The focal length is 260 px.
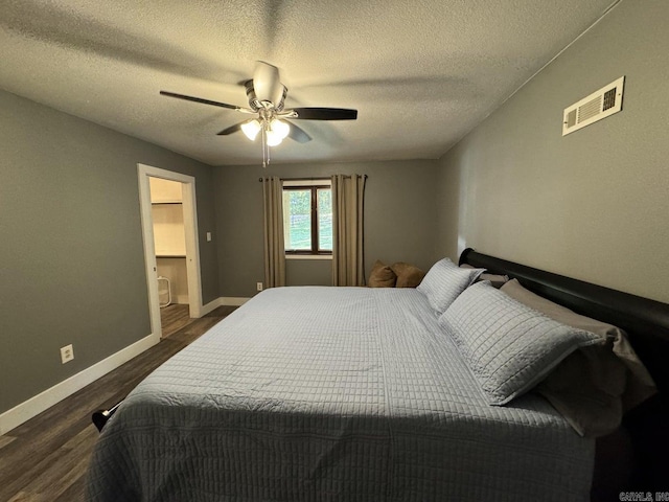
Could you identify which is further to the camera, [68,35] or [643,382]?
[68,35]

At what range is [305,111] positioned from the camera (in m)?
1.64

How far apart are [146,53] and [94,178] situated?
5.14 ft

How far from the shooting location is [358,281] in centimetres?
416

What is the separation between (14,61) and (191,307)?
3.14 m

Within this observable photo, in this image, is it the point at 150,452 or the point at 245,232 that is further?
the point at 245,232

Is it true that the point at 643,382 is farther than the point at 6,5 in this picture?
No

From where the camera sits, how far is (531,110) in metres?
1.70

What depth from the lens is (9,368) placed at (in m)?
1.83

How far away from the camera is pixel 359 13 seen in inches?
46.3

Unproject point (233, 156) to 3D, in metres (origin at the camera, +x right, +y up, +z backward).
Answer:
(-1.42, 1.33, -3.68)

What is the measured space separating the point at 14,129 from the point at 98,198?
0.71 meters

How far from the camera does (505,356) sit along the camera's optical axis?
1054 millimetres

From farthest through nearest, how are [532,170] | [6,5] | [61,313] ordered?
[61,313] → [532,170] → [6,5]

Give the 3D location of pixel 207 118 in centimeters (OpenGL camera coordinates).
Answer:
(-113, 118, -233)

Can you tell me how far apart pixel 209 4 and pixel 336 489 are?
202 centimetres

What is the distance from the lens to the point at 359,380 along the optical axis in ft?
3.78

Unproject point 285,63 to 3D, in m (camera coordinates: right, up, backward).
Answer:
(-0.29, 1.10, -1.54)

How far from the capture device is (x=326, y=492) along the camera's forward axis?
97cm

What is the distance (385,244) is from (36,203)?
3.76 meters

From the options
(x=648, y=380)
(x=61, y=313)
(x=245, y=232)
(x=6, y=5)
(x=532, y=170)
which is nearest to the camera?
(x=648, y=380)

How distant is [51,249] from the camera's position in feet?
6.82

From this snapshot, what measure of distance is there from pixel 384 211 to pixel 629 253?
3.12m
